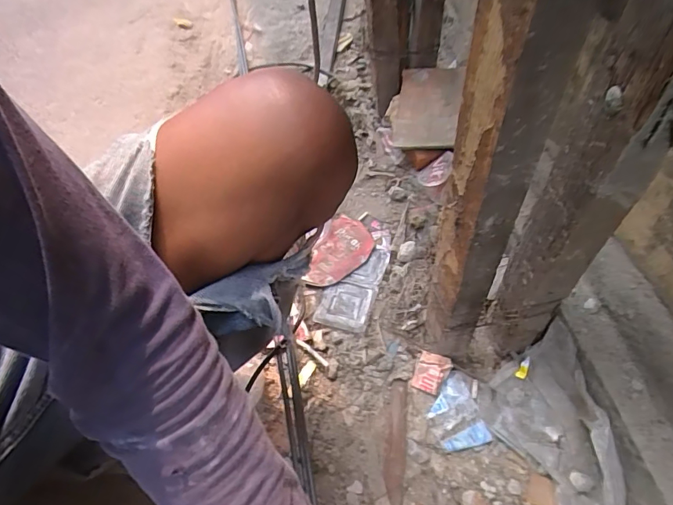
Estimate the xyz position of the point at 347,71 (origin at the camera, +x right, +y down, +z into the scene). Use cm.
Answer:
(2.5, -41.2, 102.7)

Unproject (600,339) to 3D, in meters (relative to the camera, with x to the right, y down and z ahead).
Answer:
(0.315, 0.104, 0.539)

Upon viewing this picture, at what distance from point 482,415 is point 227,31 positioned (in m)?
1.103

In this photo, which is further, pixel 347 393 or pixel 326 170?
pixel 347 393

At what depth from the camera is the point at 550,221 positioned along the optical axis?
1.481 ft

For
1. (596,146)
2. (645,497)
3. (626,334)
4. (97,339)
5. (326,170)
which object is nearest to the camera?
(97,339)

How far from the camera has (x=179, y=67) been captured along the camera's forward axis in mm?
1099

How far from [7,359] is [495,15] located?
0.398 meters

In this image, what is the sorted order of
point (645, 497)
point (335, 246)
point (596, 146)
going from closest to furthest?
point (596, 146) → point (645, 497) → point (335, 246)

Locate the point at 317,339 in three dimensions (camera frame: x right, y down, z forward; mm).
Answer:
(-28, 127, 660)

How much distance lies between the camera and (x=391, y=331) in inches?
26.26

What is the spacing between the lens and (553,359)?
0.586 metres

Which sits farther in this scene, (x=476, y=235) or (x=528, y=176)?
(x=476, y=235)

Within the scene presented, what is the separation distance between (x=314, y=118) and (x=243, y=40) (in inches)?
37.75

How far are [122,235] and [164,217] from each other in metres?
0.079

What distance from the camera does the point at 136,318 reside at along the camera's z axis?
0.817 feet

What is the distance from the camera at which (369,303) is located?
0.689 m

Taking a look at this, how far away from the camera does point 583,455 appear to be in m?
0.544

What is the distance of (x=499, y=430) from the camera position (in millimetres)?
580

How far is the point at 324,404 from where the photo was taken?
60.9cm

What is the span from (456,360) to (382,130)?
18.04 inches

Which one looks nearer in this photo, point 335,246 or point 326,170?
point 326,170

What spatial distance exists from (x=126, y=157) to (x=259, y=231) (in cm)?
11.1
